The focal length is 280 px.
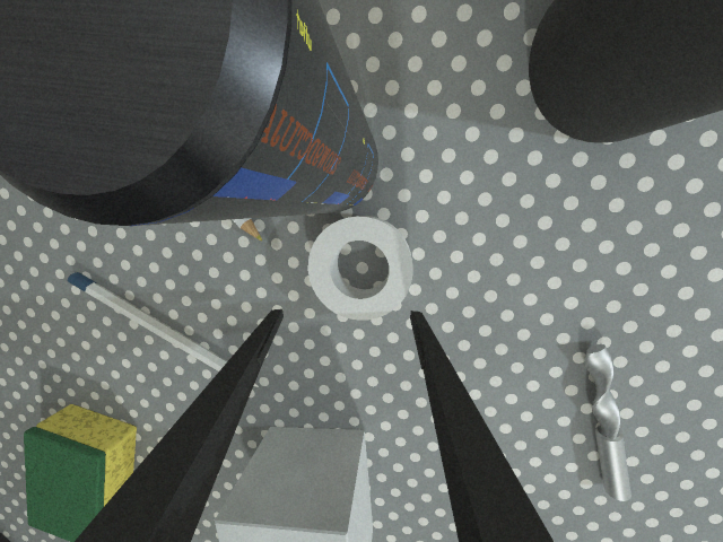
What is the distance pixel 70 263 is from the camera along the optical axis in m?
0.20

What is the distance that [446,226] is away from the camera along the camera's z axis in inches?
6.26

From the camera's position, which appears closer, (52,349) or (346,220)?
(346,220)

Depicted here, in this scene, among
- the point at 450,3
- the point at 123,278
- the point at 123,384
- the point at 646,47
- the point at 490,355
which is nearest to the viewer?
the point at 646,47

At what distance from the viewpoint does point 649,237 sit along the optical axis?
147 millimetres

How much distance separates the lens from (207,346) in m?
0.20

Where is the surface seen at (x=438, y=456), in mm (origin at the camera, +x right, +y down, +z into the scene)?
(52, 125, 191)

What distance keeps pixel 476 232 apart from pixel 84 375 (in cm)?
30.1

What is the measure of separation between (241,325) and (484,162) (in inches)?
6.99

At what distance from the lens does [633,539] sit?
0.18 metres

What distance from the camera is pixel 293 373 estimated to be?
0.633ft

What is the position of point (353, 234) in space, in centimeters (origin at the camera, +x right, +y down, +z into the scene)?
(-0.4, -1.9, 14.8)

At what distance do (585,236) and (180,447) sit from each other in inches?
7.71

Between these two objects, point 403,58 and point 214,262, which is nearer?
point 403,58

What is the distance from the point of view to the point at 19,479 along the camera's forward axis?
0.26 m

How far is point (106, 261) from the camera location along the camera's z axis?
0.636ft

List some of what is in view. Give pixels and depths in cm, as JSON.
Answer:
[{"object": "box", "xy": [302, 490], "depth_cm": 15.5}, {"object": "sponge", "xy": [75, 468], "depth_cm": 19.7}, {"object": "pencil", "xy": [147, 321], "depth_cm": 19.1}, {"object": "can", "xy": [179, 111], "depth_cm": 3.1}]

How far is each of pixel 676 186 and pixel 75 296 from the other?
0.37 m
